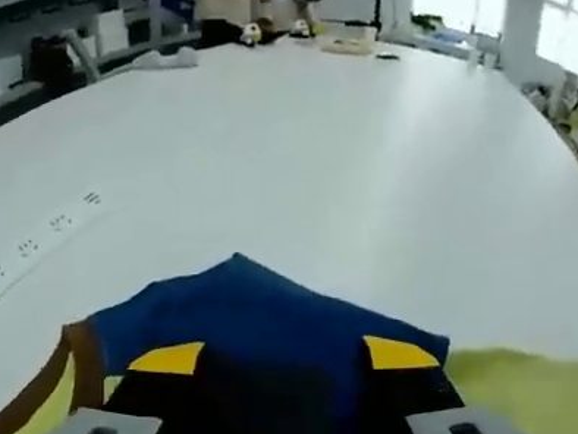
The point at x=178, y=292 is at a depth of 18.0 cm.
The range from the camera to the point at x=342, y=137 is 38.1 cm.
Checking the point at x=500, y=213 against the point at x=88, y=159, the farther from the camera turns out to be the point at x=88, y=159.
